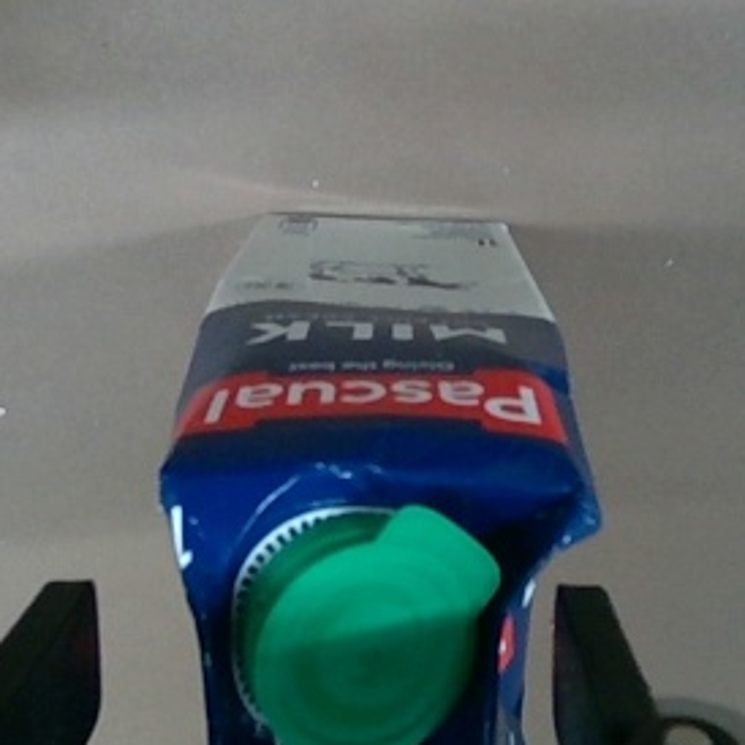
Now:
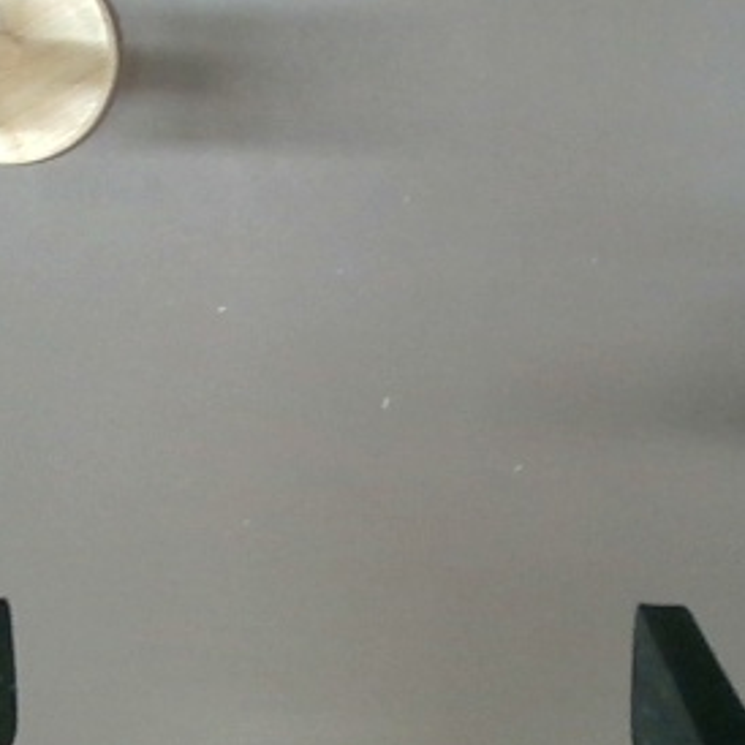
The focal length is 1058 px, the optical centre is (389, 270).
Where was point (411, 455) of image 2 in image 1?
hidden
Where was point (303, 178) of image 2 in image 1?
[115, 159]
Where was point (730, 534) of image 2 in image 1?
out of view
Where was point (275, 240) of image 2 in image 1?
[80, 278]
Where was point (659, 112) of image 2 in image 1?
out of view
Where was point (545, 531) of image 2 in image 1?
hidden
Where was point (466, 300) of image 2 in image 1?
hidden
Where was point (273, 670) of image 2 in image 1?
out of view
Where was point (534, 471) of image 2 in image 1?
hidden
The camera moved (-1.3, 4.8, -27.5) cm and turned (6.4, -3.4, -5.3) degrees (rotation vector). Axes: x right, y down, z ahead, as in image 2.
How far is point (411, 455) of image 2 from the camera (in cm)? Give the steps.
Same point in image 1: hidden, so can't triangulate
Depth ≈ 61.6 cm
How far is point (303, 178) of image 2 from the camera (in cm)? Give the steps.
Same point in image 1: (115, 159)
Lens distortion: small
Without the rotation = (115, 159) rotated by (-6.4, 3.4, 5.3) degrees = (188, 257)
Parallax in x = 188 - 303 = -115 px
Pixels from centre = 188 - 389 = -201 px
Depth = (focal length · move right - pixels from centre · move ahead) / parallax = (1058 · (-1.3) - (-201) · (-27.5)) / (-115) = (-1375.4 - 5527.5) / (-115) = -6902.9 / (-115) = 60.0 cm
